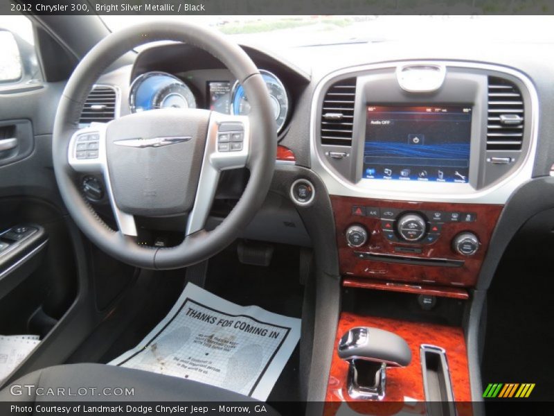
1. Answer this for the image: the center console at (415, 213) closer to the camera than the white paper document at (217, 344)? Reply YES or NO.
YES
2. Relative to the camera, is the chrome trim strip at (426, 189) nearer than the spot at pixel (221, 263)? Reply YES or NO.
YES
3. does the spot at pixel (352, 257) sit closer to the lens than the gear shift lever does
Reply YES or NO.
NO
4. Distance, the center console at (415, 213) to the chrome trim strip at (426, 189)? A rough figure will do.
Approximately 46 mm
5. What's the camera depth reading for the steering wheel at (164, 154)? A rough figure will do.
Approximately 964 mm
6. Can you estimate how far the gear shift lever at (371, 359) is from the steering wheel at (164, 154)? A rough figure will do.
Approximately 462 mm
